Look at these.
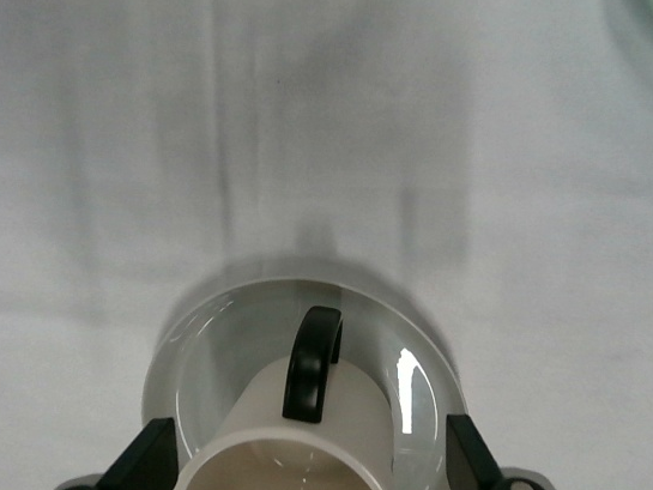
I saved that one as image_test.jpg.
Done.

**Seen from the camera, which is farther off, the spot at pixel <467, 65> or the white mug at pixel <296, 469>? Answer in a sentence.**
As for the spot at pixel <467, 65> and the white mug at pixel <296, 469>, the farther away is the white mug at pixel <296, 469>.

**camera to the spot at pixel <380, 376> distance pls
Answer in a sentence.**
The spot at pixel <380, 376> lies at roughly 25 centimeters from the camera.

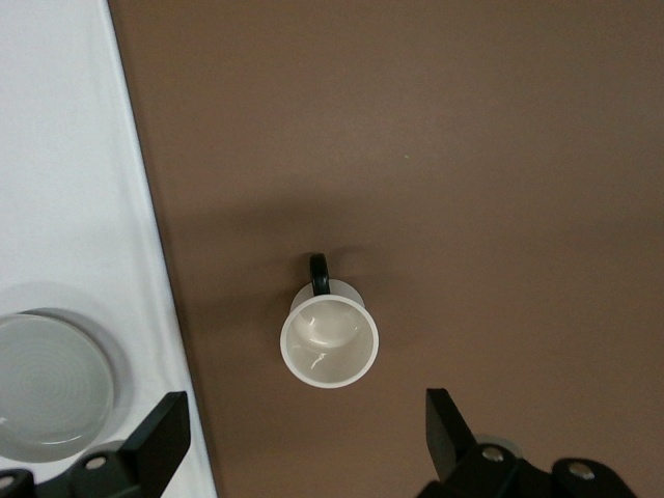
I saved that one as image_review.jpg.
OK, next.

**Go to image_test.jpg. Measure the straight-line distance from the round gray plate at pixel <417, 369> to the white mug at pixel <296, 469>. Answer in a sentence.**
Taking depth into account, the round gray plate at pixel <417, 369> and the white mug at pixel <296, 469> are 9 centimeters apart.

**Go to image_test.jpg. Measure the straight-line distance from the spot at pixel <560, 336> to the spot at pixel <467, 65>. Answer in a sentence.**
A string stretched from the spot at pixel <560, 336> to the spot at pixel <467, 65> would measure 15 centimeters.

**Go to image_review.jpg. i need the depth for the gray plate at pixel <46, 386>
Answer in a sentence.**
Looking through the camera, the gray plate at pixel <46, 386> is about 47 centimeters away.

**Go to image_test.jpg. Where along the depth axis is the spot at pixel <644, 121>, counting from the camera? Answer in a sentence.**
The camera sees the spot at pixel <644, 121> at a depth of 21 centimeters.

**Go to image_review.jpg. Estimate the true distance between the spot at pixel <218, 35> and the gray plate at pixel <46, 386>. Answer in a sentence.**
In the real scene, the spot at pixel <218, 35> and the gray plate at pixel <46, 386> are separated by 45 centimeters, point to point.

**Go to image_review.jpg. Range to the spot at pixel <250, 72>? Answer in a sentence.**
Relative to the camera, the spot at pixel <250, 72> sits at a depth of 42 centimeters.

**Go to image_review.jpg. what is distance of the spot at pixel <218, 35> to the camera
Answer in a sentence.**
Seen from the camera, the spot at pixel <218, 35> lies at a depth of 41 centimeters.

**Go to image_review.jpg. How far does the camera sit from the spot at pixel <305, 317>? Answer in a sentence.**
The distance from the camera to the spot at pixel <305, 317> is 46 centimeters.

